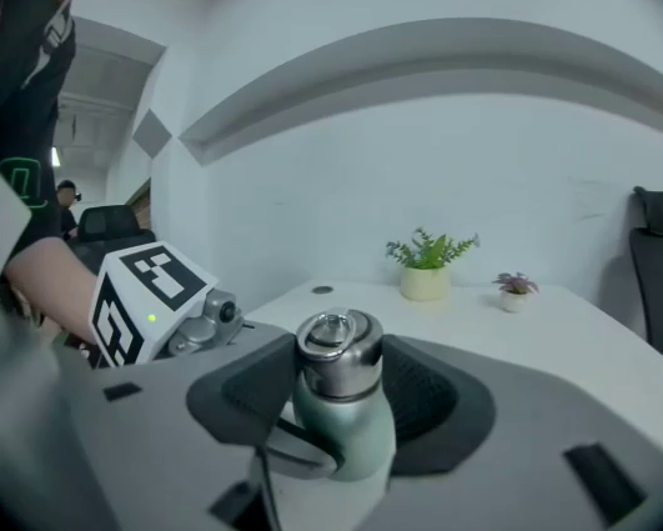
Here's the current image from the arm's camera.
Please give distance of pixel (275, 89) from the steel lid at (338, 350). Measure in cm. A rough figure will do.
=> Roughly 83cm.
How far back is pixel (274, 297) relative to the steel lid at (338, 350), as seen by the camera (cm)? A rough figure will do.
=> Roughly 72cm.
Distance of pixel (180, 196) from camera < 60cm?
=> No.
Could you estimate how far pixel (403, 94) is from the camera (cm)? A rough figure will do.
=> Roughly 41cm.
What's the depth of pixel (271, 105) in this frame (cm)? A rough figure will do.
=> Roughly 60cm.
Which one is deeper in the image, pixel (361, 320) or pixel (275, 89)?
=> Pixel (275, 89).
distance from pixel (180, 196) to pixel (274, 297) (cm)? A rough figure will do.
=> Roughly 73cm.
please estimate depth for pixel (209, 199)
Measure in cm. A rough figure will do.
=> Roughly 88cm.
